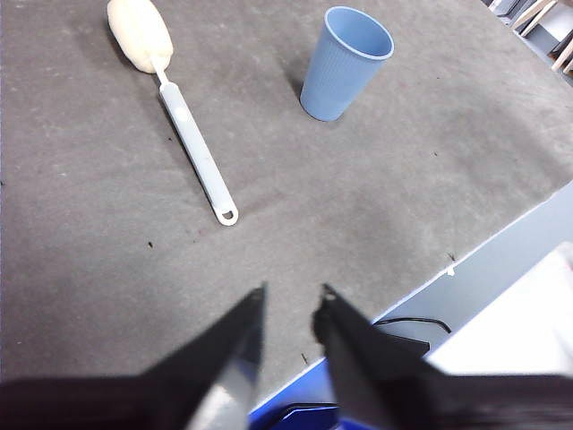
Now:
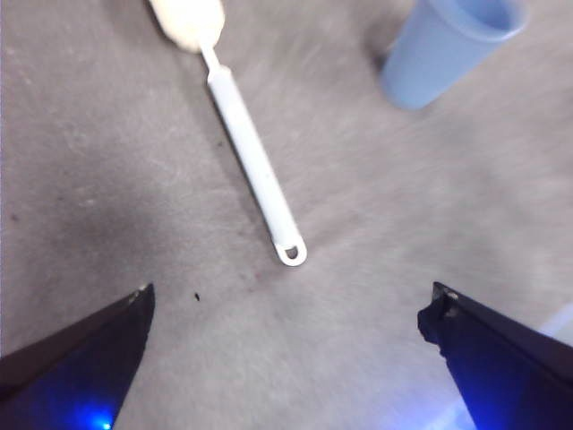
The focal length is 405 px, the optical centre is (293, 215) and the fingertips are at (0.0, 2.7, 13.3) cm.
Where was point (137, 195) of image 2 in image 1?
[101, 172]
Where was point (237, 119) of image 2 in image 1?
[183, 118]
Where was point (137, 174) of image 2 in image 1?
[101, 157]
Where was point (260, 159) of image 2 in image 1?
[202, 148]
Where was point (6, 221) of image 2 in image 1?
out of view
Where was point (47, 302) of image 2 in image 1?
[29, 243]
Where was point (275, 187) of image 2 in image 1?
[214, 168]
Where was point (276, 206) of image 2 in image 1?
[215, 181]
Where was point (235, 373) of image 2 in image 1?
[181, 298]
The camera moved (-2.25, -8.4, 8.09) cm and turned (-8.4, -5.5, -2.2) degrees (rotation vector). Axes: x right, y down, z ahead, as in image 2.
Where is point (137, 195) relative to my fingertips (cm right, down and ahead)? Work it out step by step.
In image 1: (101, 172)
Lens distortion: small
With the camera's turn undone = (101, 172) rotated by (8.4, 5.5, 2.2) degrees = (145, 107)
Disparity in y = 107 - 195 = -88 px
Pixels from centre = 107 - 215 = -108 px
Depth = (focal length * move down - pixels from centre * move ahead) / disparity = (405 * (-8.4) - (-108) * 8.09) / (-88) = (-3402 - (-873.72)) / (-88) = -2528.28 / (-88) = 28.7 cm
Right of the camera = (x - centre x) * depth / focal length = (137 - 293) * 28.7 / 405 = -11.1 cm
Down from the camera = (y - centre y) * depth / focal length = (195 - 215) * 28.7 / 405 = -1.4 cm
Offset = (right, down, depth) - fingertips = (-11.1, -1.4, 28.7) - (0.0, 2.7, 13.3) = (-11.1, -4.1, 15.4) cm
Would the fingertips close on that exact spot? no
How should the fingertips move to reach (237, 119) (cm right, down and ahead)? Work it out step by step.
In image 1: (183, 118)
Lens distortion: small
With the camera's turn undone = (183, 118) rotated by (8.4, 5.5, 2.2) degrees = (225, 52)
Disparity in y = 52 - 119 = -67 px
Pixels from centre = 52 - 215 = -163 px
Depth = (focal length * move down - pixels from centre * move ahead) / disparity = (405 * (-8.4) - (-163) * 8.09) / (-67) = (-3402 - (-1318.67)) / (-67) = -2083.33 / (-67) = 31.1 cm
Right of the camera = (x - centre x) * depth / focal length = (237 - 293) * 31.1 / 405 = -4.3 cm
Down from the camera = (y - centre y) * depth / focal length = (119 - 215) * 31.1 / 405 = -7.4 cm
Offset = (right, down, depth) - fingertips = (-4.3, -7.4, 31.1) - (0.0, 2.7, 13.3) = (-4.3, -10.1, 17.8) cm
Would the fingertips close on that exact spot? no
